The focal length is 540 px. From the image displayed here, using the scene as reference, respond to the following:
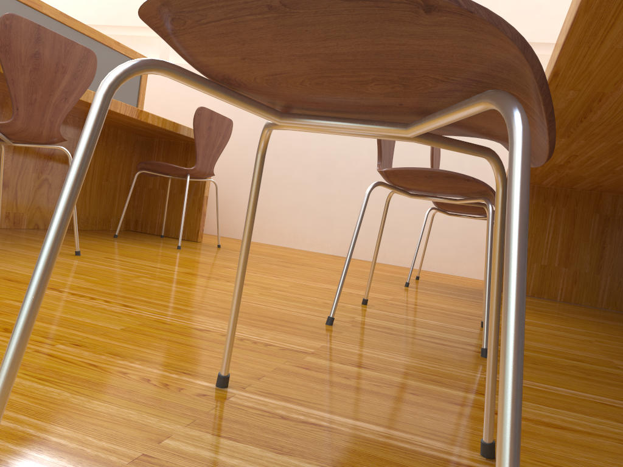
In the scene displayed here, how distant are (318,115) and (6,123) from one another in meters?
1.40

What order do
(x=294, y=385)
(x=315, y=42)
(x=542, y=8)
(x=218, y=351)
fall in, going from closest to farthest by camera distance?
1. (x=315, y=42)
2. (x=294, y=385)
3. (x=218, y=351)
4. (x=542, y=8)

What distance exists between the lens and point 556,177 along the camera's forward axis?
7.52 feet

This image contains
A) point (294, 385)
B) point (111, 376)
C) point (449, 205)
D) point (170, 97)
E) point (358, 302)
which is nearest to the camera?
point (111, 376)

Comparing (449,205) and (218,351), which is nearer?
(218,351)

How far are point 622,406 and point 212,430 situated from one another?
751 mm

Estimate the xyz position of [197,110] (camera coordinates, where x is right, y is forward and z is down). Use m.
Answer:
(-0.54, 2.53, -0.58)

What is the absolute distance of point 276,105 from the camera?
0.50 meters

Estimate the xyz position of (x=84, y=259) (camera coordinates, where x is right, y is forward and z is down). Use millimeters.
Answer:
(-744, 1771, 87)

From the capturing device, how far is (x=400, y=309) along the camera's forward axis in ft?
5.57

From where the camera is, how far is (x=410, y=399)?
0.82m

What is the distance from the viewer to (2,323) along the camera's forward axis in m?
0.91

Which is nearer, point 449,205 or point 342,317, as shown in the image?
point 342,317

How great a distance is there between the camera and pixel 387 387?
2.84 feet

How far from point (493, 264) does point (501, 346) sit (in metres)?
0.33

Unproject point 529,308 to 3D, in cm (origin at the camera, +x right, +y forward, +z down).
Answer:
(89, 220, 31)

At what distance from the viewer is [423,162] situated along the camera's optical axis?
344 cm

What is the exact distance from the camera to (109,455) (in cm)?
52

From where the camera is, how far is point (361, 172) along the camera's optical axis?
356 centimetres

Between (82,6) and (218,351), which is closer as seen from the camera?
(218,351)

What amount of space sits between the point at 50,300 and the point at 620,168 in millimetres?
1781

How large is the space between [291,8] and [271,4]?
0.5 inches

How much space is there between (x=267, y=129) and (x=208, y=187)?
8.19ft
